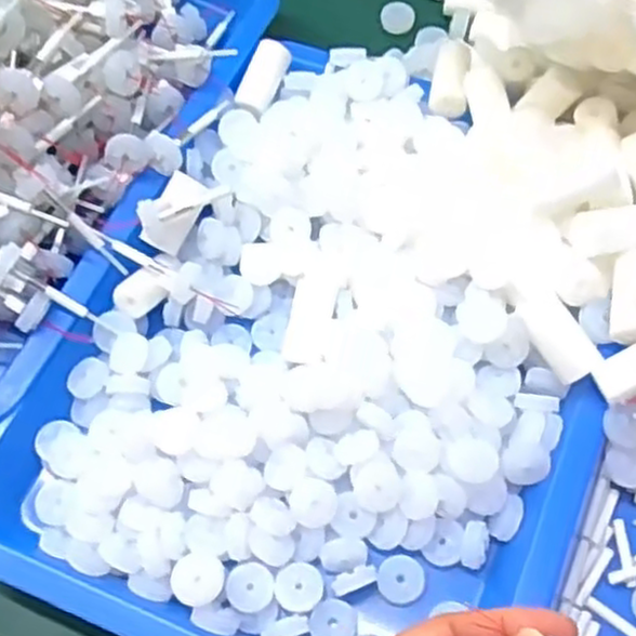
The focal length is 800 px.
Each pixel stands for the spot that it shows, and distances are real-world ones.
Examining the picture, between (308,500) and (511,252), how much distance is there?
151 millimetres

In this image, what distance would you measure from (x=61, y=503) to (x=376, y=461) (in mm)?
144

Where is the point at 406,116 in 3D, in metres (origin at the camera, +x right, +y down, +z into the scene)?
(0.047, -0.107, 0.433)

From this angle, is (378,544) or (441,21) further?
(441,21)

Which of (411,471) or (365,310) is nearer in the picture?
(411,471)

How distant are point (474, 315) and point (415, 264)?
0.038m

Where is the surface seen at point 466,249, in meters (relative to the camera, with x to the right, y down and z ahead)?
(0.072, -0.033, 0.388)

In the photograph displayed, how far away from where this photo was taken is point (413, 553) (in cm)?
34.7

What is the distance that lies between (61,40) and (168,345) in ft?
0.535

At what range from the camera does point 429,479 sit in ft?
1.136

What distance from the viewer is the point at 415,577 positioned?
0.344 metres

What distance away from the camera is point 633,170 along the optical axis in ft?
1.231

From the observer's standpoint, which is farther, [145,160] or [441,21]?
[441,21]

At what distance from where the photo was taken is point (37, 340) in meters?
0.382

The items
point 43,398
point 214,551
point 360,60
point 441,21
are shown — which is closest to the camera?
point 214,551

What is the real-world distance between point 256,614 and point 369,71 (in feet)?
0.951

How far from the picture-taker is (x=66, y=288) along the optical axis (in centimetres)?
39.4

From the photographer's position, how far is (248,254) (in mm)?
415

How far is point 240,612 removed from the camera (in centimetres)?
33.4

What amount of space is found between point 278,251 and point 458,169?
0.328ft

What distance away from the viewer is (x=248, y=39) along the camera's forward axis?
473mm

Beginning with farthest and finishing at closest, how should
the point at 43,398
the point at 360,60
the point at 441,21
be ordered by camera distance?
the point at 441,21, the point at 360,60, the point at 43,398

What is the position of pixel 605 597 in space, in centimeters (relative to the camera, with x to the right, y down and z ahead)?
(12.6, 12.2, 33.7)
